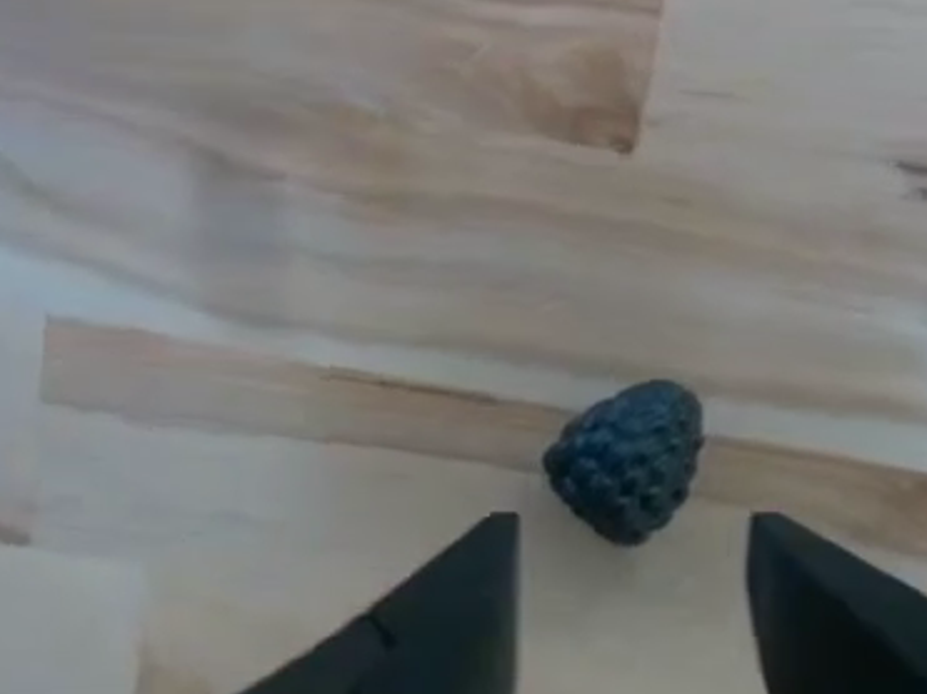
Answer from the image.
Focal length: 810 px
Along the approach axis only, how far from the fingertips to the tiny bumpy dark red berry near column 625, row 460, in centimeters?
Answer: 1.7 cm
